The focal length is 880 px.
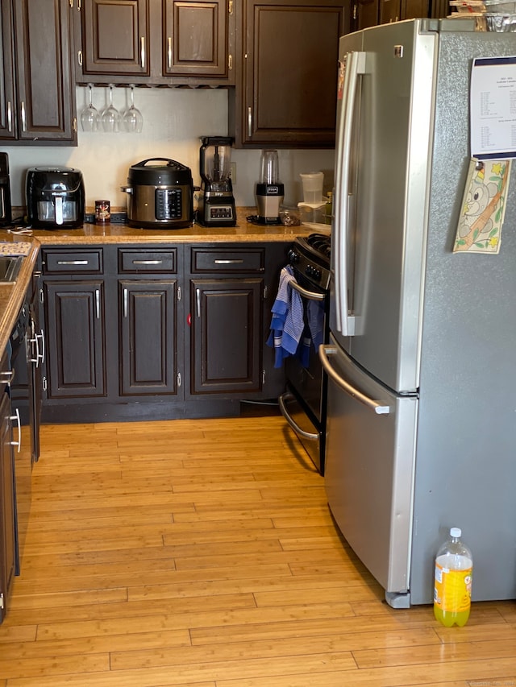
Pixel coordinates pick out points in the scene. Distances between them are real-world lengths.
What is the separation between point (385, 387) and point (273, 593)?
782mm

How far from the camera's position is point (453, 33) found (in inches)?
91.5

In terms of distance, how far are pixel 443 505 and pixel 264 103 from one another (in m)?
2.48

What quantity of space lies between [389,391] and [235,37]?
7.91 ft

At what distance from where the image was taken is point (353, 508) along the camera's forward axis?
2.97 meters

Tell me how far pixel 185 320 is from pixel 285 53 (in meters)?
1.42

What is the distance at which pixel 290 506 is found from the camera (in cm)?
347

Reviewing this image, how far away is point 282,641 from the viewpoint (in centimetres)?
257

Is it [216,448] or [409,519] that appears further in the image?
[216,448]

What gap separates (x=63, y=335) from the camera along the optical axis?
4.16 meters

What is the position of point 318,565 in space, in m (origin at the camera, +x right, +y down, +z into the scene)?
(0.21, 0.77, 3.02)

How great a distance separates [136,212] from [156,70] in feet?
2.27

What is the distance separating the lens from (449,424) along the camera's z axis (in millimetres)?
2594

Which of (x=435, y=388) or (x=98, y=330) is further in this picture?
(x=98, y=330)

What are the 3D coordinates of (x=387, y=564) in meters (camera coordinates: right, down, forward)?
(0.40, 0.68, 2.70)

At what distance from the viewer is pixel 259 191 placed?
14.8 ft

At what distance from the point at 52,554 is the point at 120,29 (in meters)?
2.50

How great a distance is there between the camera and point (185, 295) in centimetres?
423

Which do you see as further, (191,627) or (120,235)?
(120,235)

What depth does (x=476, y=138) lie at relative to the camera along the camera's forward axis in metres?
2.39

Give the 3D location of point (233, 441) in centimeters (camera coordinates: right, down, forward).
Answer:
(-12, 47, 414)
